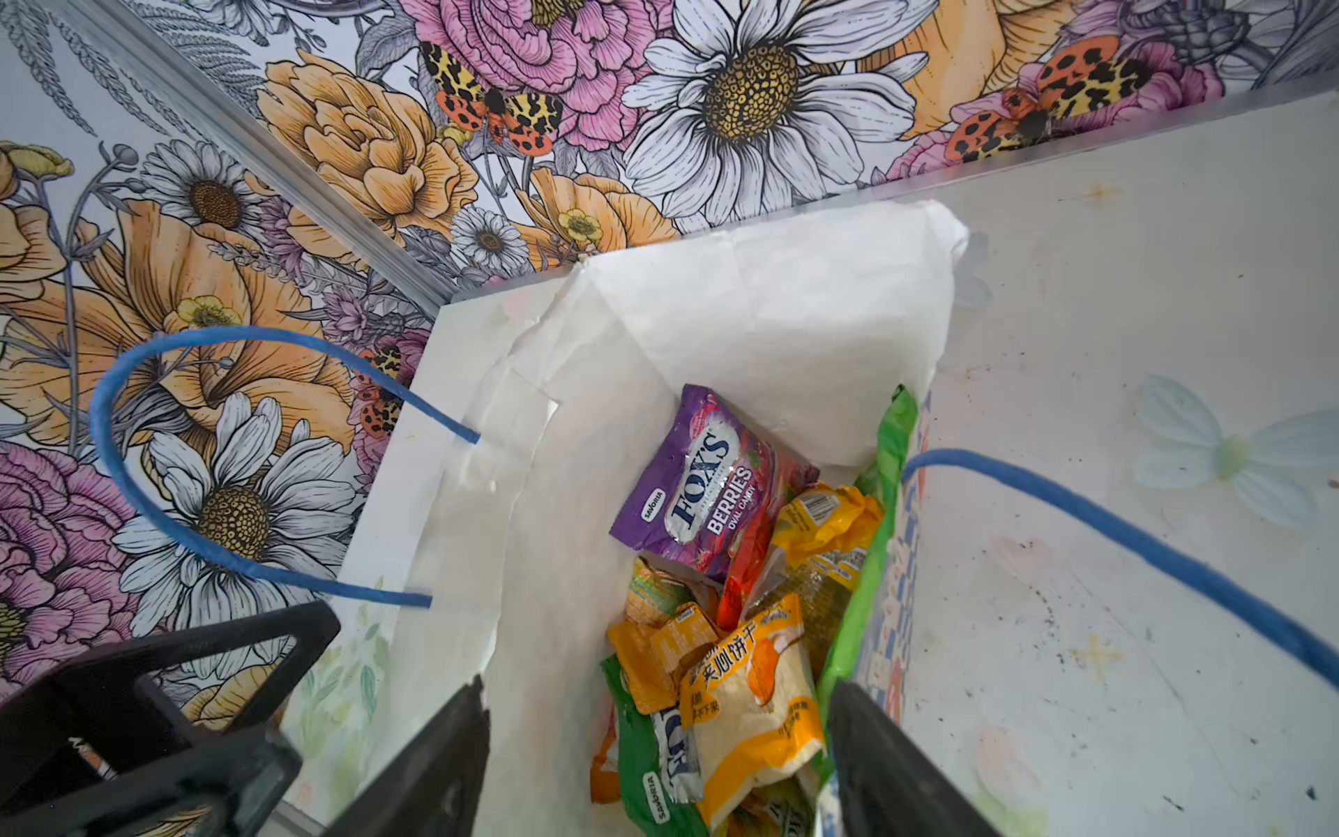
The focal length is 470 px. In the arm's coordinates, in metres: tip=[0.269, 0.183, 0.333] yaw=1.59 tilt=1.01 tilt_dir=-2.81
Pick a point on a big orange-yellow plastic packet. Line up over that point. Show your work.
Big orange-yellow plastic packet: at (752, 697)
Where the gripper would land: (841, 699)
Error right in the picture ≈ -0.026 m
Error up in the picture ≈ 0.002 m
Picture right, in the arm's axes = (cos(yaw), sin(yaw)) = (cos(1.59), sin(1.59)) = (-0.019, 1.000)
Picture up, in the arm's axes = (-sin(yaw), cos(yaw)) = (-1.000, -0.019)
Move = error right × picture right + error up × picture up = -0.026 × (-0.019, 1.000) + 0.002 × (-1.000, -0.019) = (-0.002, -0.026) m
Goal = tip + move = (0.269, 0.183) + (-0.002, -0.026) = (0.267, 0.157) m
Length of the move = √((-0.002)² + (-0.026)²) = 0.026 m
Already lined up (within 0.02 m)? 0.026 ≥ 0.02, so no
